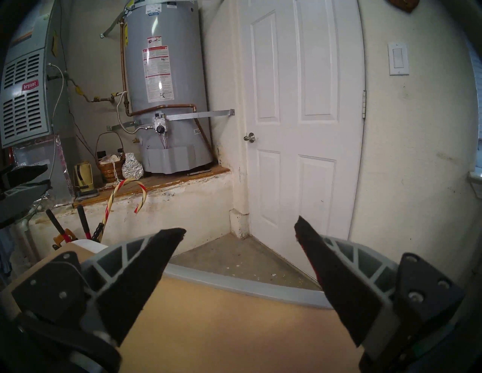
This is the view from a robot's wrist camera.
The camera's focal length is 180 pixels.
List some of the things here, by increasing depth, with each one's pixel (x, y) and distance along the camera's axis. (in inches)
- white light switch: [398, 64]; 18.7 in
- black handled tool: [84, 222]; 31.2 in
- white door: [303, 61]; 32.4 in
- yellow container: [82, 172]; 44.1 in
- gray water heater: [163, 63]; 46.9 in
- brown wicker basket: [107, 170]; 49.9 in
- silver foil object: [132, 168]; 54.4 in

